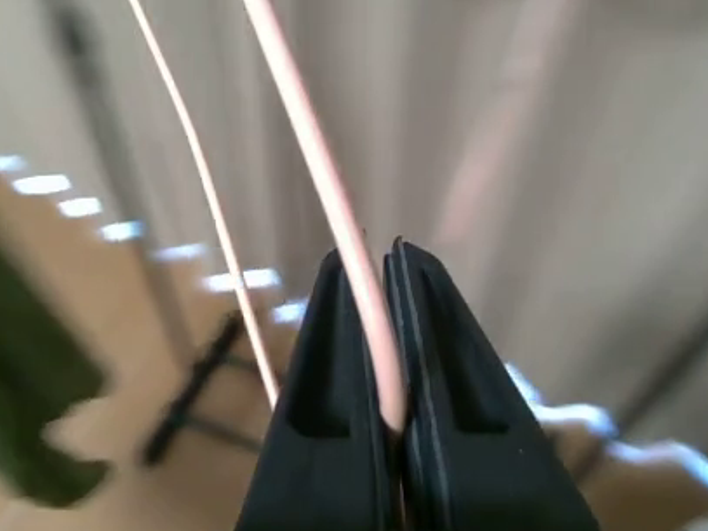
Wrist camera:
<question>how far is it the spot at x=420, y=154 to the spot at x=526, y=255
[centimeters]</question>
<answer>That's roughly 26.0 centimeters.</answer>
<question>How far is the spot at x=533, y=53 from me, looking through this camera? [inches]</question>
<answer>The spot at x=533, y=53 sits about 27.5 inches away.</answer>
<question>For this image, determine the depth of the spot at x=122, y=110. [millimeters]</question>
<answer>1017 millimeters, roughly.</answer>
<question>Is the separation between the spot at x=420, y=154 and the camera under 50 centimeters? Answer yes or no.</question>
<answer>no</answer>
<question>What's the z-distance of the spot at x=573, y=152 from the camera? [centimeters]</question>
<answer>Roughly 77.2 centimeters from the viewpoint.</answer>
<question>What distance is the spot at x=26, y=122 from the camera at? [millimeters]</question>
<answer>It's roughly 1119 millimeters from the lens.</answer>
